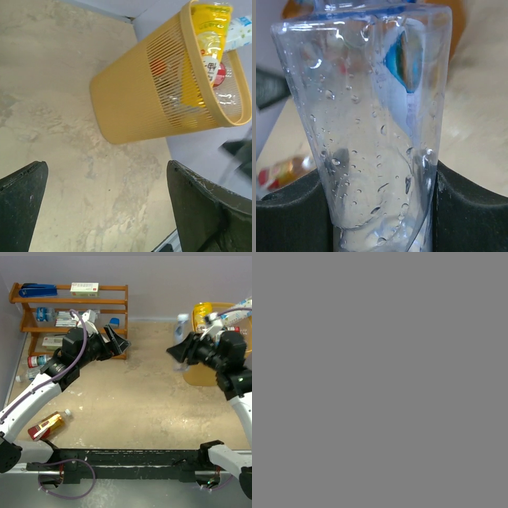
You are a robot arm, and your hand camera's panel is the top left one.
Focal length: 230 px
Tell me which way, left or right, the TCP should go for the yellow bottle near (209, 31).

right

How far should the end effector advance along its axis to be level with the yellow bottle near (209, 31)? I need it in mm.

283mm

